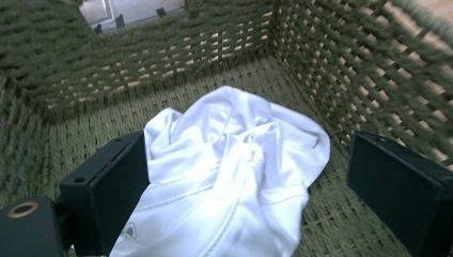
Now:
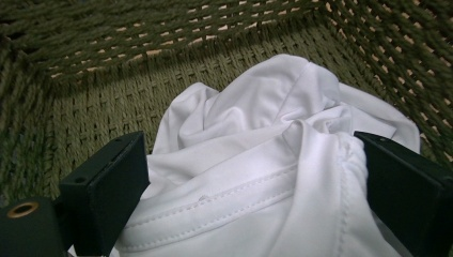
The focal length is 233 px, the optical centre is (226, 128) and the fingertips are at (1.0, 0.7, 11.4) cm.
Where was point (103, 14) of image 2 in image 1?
[90, 58]
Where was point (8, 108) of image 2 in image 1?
[14, 135]
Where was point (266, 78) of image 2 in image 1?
[213, 104]
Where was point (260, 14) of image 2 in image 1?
[219, 50]
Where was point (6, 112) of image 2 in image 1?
[14, 138]
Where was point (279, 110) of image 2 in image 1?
[224, 128]
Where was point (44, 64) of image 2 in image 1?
[42, 98]
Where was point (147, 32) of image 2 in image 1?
[127, 69]
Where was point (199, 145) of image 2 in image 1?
[164, 156]
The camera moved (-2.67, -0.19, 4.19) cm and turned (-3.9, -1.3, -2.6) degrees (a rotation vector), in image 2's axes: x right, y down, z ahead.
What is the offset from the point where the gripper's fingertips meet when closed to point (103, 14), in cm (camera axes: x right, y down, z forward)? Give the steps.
Match in image 1: (90, 58)
Lens distortion: small
With the camera's turn undone = (90, 58) rotated by (3.9, 1.3, 2.6) degrees = (98, 35)
Parallax in y = 35 - 14 = 21 px
Pixels from centre = 35 - 128 = -93 px
Depth = (focal length · move down - pixels from centre · move ahead) / parallax = (233 · (-0.19) - (-93) · 4.19) / 21 = (-44.27 - (-389.67)) / 21 = 345.4 / 21 = 16.4 cm
Right of the camera ≈ -8.7 cm
Down from the camera ≈ -8.2 cm
From the fingertips = (right, down, depth) - fingertips = (-8.7, -8.2, 16.4) - (1.0, 0.7, 11.4) = (-9.7, -8.9, 5.0) cm
Would closing now pinch that exact spot? no
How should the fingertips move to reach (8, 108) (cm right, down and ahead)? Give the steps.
Match in image 1: (14, 135)
Lens distortion: small
With the camera's turn undone = (14, 135) rotated by (3.9, 1.3, 2.6) degrees = (23, 110)
Parallax in x = 23 - 8 = 15 px
Pixels from centre = 23 - 226 = -203 px
Depth = (focal length · move right - pixels from centre · move ahead) / parallax = (233 · (-2.67) - (-203) · 4.19) / 15 = (-622.11 - (-850.57)) / 15 = 228.46 / 15 = 15.2 cm
Right of the camera ≈ -14.4 cm
Down from the camera ≈ -1.3 cm
From the fingertips = (right, down, depth) - fingertips = (-14.4, -1.3, 15.2) - (1.0, 0.7, 11.4) = (-15.4, -2.0, 3.8) cm
Would closing now pinch that exact spot? no
